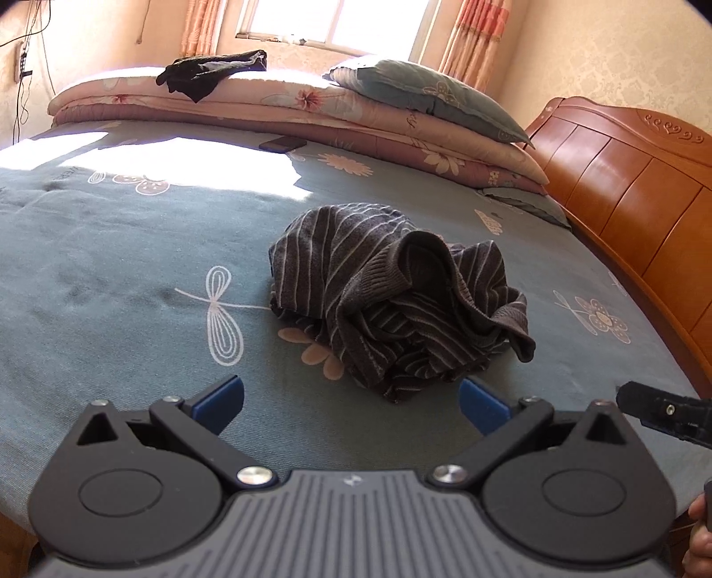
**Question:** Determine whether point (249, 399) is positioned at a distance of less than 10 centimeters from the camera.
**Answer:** No.

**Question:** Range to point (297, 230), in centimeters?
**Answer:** It's about 33.9 centimeters away.

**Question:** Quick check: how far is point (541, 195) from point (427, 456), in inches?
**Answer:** 47.4 inches or so.

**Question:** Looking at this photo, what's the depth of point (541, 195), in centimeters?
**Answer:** Somewhere near 109.0 centimeters.

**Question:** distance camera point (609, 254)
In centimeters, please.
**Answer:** Estimated at 86.4 centimeters.

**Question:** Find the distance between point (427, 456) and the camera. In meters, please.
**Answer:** Its depth is about 0.247 meters.

